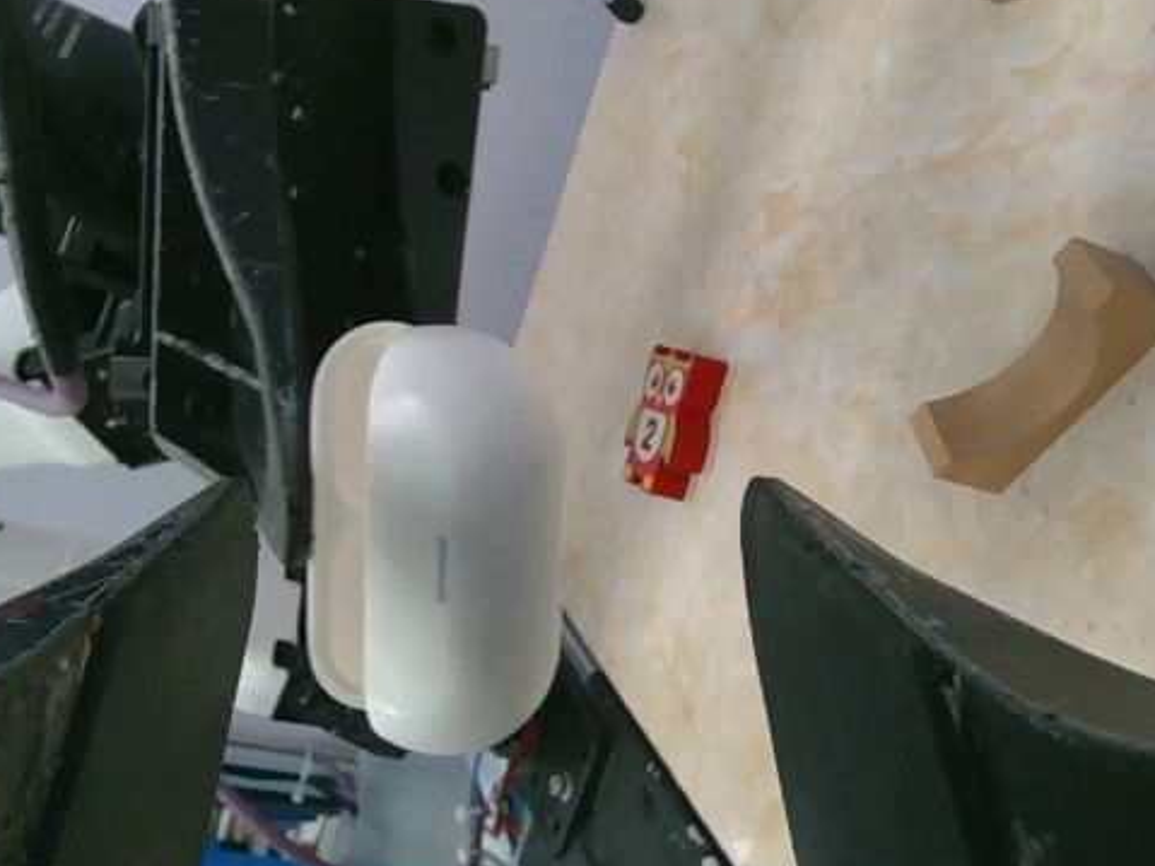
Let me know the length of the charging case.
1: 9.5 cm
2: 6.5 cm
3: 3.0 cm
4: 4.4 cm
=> 2: 6.5 cm
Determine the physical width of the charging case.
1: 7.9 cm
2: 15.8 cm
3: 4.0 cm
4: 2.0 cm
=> 3: 4.0 cm
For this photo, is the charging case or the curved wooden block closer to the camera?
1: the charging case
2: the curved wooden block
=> 1: the charging case
